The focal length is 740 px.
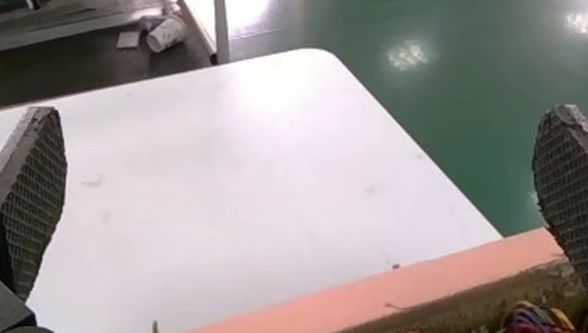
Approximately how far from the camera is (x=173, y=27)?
1782mm

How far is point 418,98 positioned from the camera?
8.051ft

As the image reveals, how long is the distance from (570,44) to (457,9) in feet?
1.49

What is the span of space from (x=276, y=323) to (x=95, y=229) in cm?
47.4

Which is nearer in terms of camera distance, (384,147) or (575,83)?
(384,147)

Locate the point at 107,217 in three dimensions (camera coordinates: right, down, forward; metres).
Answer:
(-0.226, 0.060, 0.885)

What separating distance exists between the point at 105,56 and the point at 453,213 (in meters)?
1.07

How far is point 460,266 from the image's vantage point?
0.50 meters

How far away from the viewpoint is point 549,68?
8.515 ft

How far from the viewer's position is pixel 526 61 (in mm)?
2620

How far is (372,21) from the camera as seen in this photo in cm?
284.9

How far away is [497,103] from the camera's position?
95.76 inches

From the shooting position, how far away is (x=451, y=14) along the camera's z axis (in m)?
2.90

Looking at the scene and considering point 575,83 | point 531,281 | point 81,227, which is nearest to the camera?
point 531,281

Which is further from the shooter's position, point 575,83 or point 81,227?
point 575,83

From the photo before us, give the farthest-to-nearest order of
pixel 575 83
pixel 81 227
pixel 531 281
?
1. pixel 575 83
2. pixel 81 227
3. pixel 531 281

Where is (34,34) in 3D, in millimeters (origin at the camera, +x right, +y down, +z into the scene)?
(-647, -328, 1775)

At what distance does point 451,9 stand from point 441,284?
2608 millimetres

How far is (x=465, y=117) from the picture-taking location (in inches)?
93.66

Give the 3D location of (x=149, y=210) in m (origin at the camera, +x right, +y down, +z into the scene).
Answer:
(-0.177, 0.052, 0.896)

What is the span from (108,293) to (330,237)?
0.26 meters

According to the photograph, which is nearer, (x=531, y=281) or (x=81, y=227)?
(x=531, y=281)

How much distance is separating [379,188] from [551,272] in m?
0.46
